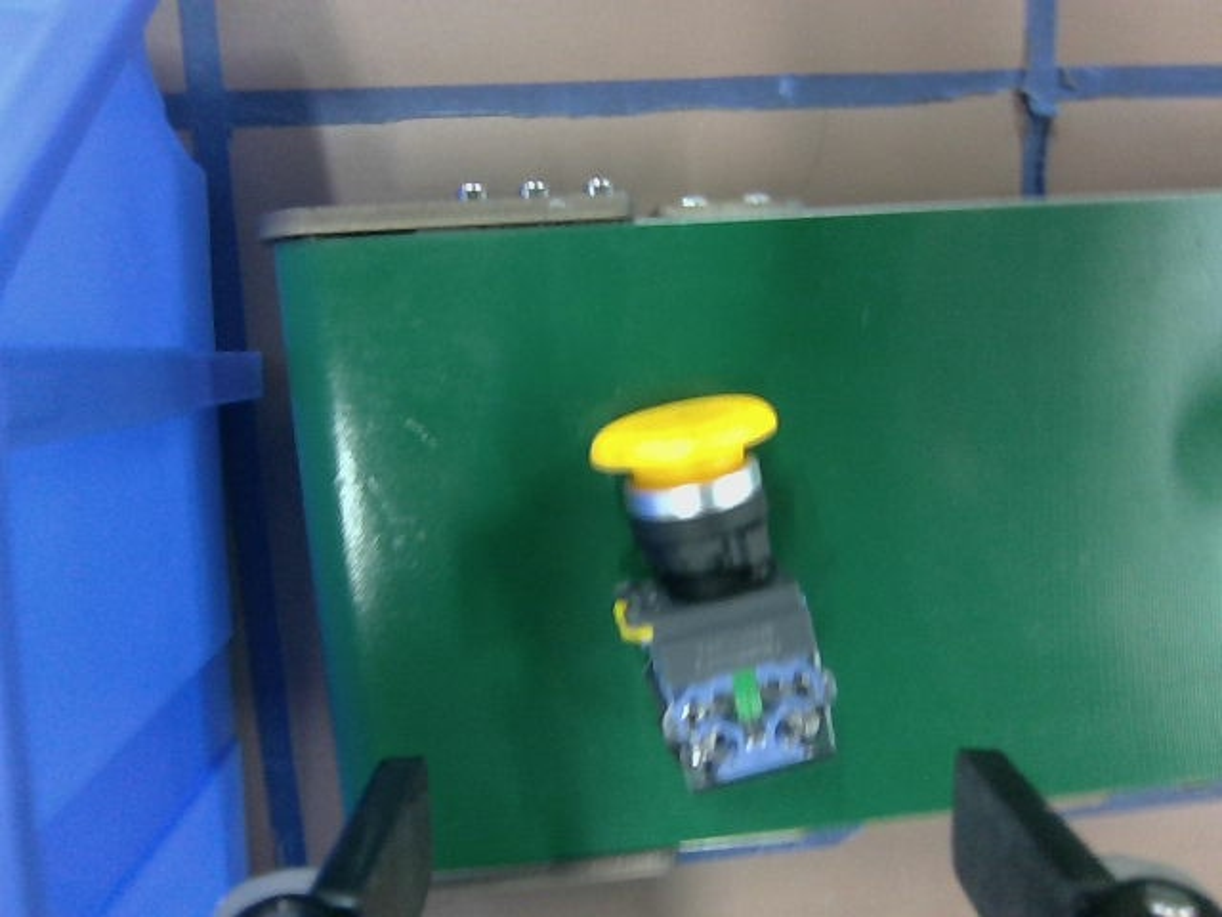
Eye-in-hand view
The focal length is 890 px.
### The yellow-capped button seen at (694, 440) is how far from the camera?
approximately 190 millimeters

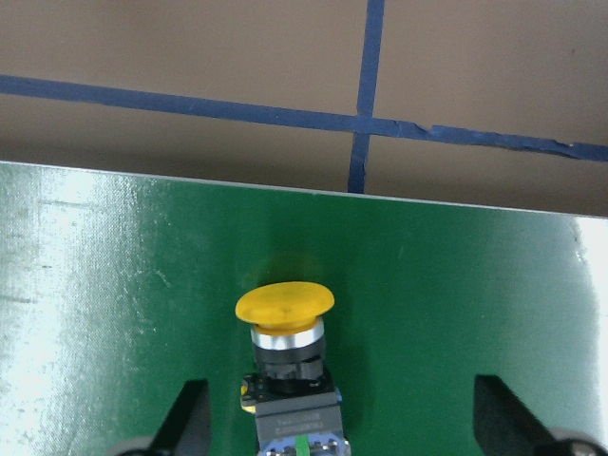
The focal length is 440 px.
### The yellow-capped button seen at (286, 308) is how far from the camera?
approximately 173 millimeters

